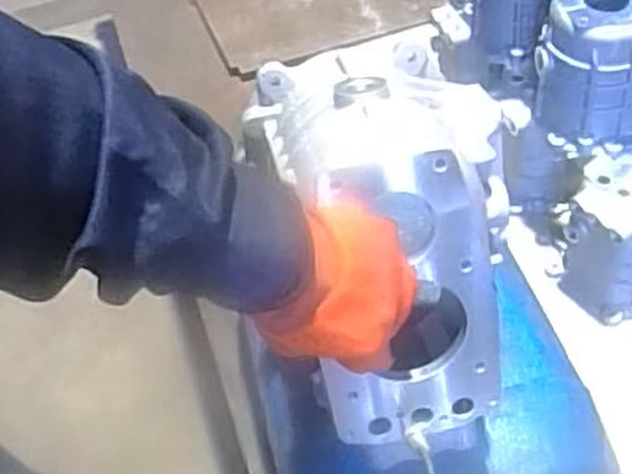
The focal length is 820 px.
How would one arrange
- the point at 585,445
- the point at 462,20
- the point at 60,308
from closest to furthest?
the point at 585,445, the point at 462,20, the point at 60,308

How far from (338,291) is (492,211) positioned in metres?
0.13

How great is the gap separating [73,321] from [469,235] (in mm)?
1205

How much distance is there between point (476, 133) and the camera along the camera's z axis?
525mm

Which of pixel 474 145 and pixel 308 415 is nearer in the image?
pixel 474 145

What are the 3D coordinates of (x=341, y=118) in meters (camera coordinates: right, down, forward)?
(0.016, -0.074, 0.517)

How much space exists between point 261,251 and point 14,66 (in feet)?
0.47

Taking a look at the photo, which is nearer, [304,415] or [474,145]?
[474,145]

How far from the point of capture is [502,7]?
3.427 ft

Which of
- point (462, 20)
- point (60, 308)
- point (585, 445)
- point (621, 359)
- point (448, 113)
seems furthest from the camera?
point (60, 308)

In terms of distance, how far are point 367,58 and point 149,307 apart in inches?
41.18

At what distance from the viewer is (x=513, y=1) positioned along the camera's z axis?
1.02 m

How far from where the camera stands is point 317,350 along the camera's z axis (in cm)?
48.5

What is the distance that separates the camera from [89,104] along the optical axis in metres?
0.36

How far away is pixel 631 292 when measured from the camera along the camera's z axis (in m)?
0.95

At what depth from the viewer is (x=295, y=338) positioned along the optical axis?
0.48 m

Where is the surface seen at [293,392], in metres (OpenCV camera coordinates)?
(-0.020, 0.138, 0.727)

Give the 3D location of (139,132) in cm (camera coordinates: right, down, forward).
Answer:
(-7.6, -4.6, 37.2)

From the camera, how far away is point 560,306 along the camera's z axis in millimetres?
1033

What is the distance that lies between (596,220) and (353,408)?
1.534 ft

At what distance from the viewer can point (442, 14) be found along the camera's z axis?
1182 mm

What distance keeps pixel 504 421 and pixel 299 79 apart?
12.75 inches

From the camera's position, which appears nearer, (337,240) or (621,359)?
(337,240)
